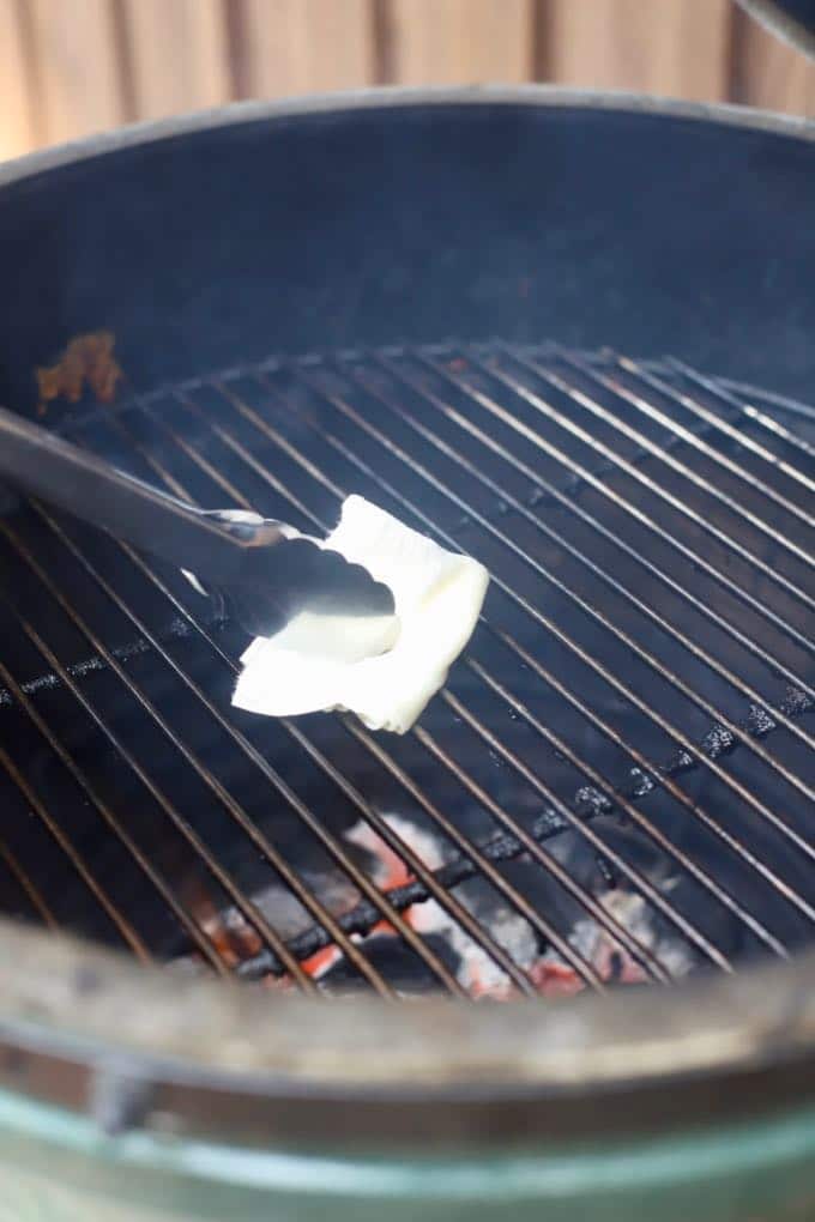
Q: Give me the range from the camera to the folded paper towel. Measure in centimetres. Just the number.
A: 95.0
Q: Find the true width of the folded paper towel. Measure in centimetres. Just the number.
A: 9.0
